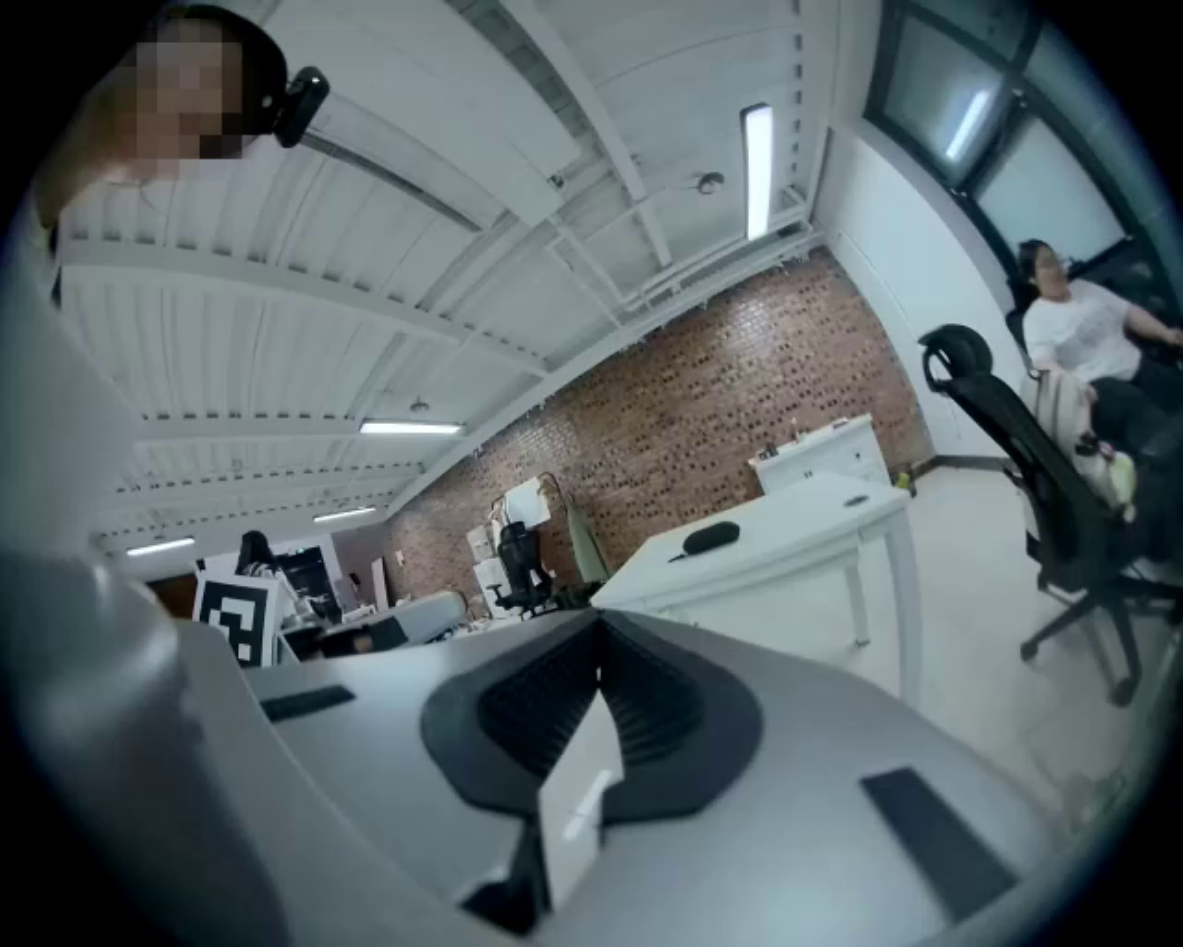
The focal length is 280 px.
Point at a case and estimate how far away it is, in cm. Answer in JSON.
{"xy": [707, 539], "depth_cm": 72.9}
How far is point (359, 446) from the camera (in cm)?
309.4
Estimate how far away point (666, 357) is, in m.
2.647
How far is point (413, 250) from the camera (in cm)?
128.6
